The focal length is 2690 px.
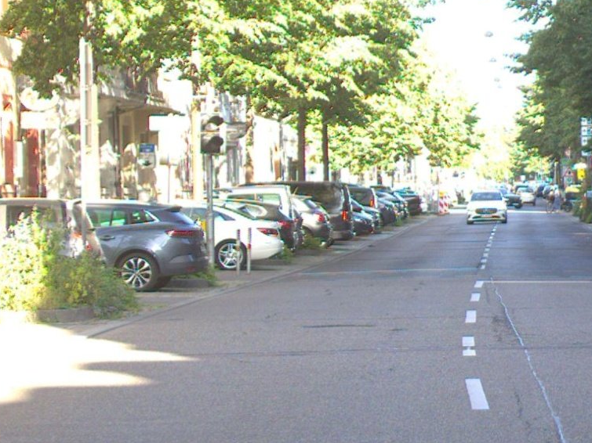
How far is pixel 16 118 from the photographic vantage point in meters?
61.4

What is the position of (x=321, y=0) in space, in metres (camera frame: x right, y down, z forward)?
(0.57, -4.98, 61.01)

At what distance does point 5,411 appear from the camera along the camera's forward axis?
18660 millimetres

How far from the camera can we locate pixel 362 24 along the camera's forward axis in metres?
72.4

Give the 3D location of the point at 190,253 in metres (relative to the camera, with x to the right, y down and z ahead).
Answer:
(-1.65, 0.51, 42.56)

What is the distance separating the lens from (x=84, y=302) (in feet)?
107

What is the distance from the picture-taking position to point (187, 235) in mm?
42634

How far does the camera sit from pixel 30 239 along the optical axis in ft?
106

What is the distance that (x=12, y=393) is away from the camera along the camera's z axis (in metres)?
20.1

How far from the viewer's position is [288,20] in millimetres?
57831

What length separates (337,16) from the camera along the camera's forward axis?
6084 centimetres
